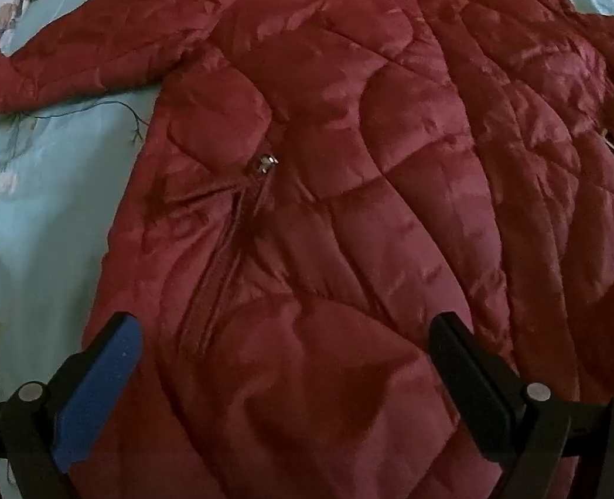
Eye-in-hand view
Query: Tell me whether the spot at pixel x=388, y=222 is closer to the camera than the spot at pixel x=14, y=36.
[a] Yes
[b] No
Result: a
Query: Tell me whether the spot at pixel x=473, y=10 is closer to the camera than the spot at pixel x=149, y=163.
[a] Yes
[b] No
Result: b
Query: Tell me whether the spot at pixel x=403, y=375 is closer to the camera than the spot at pixel x=163, y=72.
[a] No
[b] Yes
Result: b
Query: Find the distance between the spot at pixel x=190, y=474 and the camera.
[a] 24.1 cm
[b] 12.6 cm
[c] 6.6 cm
Result: b
